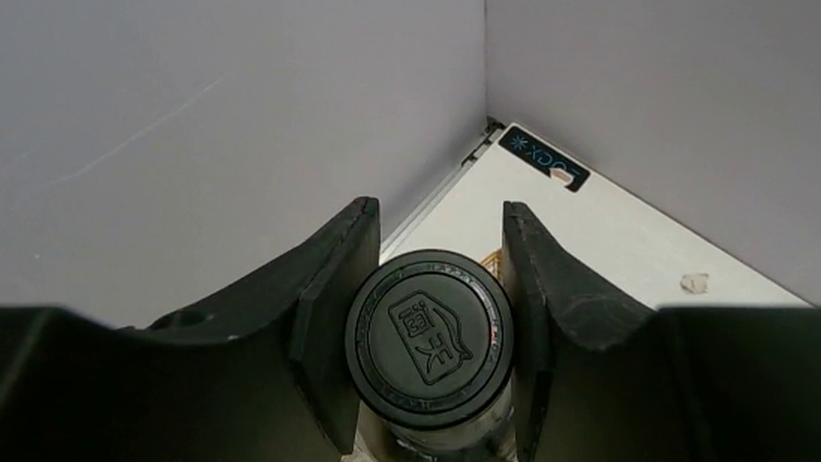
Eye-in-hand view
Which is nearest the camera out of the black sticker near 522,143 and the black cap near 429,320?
The black cap

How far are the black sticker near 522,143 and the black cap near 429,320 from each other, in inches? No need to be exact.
~24 inches

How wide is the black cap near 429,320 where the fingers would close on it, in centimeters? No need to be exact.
~3 centimeters

